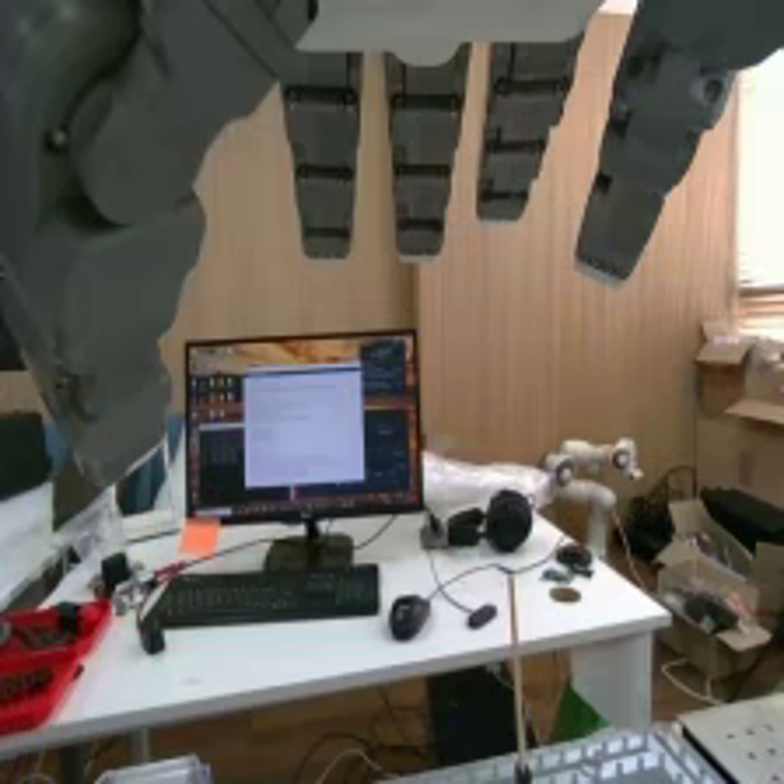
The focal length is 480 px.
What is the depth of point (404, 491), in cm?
110.8
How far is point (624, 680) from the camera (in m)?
0.856
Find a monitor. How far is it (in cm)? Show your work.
Position in the image: (313, 428)
Edge pixels: (188, 439), (419, 430)
Apparent size = √((419 - 188)² + (439 - 430)²) = 231 px
Actual size ≈ 52.6 cm
Depth = focal length × actual size / apparent size = 480 × 52.6 / 231 = 109.3 cm
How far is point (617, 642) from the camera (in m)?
0.854
